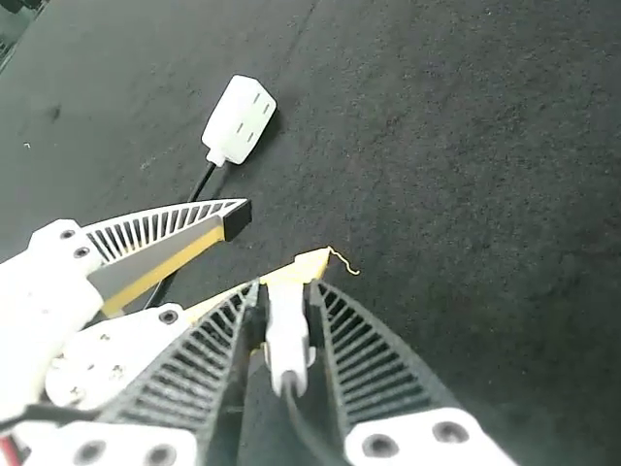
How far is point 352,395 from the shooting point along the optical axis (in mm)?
86

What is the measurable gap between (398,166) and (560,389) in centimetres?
12.3

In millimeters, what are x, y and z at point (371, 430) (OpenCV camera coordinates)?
(11, 35, 75)

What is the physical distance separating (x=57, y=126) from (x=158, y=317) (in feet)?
1.135

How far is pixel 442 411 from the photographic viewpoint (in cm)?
7.9

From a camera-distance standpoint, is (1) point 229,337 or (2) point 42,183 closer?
(1) point 229,337

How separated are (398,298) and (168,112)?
23.3 centimetres

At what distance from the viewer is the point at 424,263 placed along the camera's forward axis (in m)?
0.208

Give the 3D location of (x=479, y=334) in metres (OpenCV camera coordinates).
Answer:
(0.074, 0.045, 0.187)

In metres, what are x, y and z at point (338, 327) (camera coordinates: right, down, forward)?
(0.008, 0.025, 0.109)

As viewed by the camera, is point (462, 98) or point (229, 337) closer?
point (229, 337)

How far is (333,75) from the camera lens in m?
0.277

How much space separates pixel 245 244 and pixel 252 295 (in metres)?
0.143

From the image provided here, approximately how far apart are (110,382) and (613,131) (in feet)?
0.715

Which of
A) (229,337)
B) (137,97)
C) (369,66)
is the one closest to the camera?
(229,337)

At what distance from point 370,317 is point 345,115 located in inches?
7.00

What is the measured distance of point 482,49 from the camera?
0.776ft

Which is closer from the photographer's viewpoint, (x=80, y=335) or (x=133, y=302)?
(x=80, y=335)

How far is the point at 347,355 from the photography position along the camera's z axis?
9.7cm

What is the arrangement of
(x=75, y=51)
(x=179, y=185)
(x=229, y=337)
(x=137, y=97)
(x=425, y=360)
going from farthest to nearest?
(x=75, y=51), (x=137, y=97), (x=179, y=185), (x=425, y=360), (x=229, y=337)

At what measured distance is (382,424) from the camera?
0.251 ft

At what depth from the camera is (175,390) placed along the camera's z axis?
0.086m

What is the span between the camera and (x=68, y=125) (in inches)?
15.44
